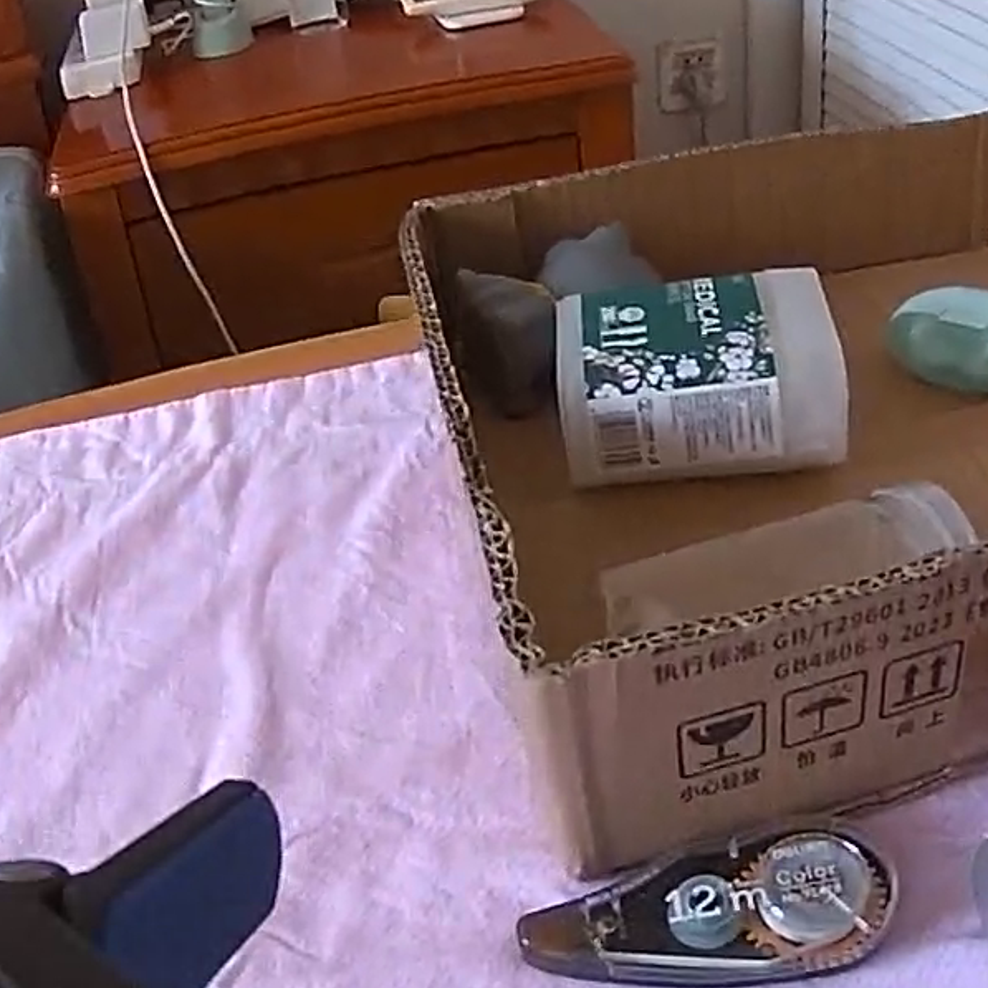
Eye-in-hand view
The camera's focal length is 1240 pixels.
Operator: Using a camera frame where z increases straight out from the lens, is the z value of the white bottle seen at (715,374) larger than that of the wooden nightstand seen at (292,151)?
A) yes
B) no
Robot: B
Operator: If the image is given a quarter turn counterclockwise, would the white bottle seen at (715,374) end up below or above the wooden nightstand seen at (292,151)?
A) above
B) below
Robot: A
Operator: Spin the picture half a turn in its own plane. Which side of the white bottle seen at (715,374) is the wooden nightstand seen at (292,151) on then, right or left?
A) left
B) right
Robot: B
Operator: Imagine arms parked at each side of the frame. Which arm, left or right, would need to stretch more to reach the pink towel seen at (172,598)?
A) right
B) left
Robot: A
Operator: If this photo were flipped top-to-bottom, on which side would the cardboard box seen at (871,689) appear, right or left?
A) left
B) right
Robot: B
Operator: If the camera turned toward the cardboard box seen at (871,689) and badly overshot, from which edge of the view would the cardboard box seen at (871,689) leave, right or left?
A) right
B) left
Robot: B
